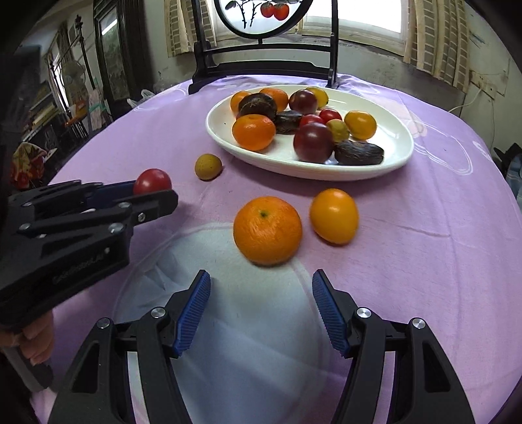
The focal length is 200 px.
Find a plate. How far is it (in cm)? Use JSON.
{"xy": [391, 165], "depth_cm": 13.6}
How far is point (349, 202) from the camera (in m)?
0.127
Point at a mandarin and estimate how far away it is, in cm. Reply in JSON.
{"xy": [268, 230], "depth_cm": 11.2}
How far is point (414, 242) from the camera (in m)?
0.132
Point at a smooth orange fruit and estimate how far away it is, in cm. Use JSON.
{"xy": [333, 215], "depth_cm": 12.5}
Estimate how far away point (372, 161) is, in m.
0.149
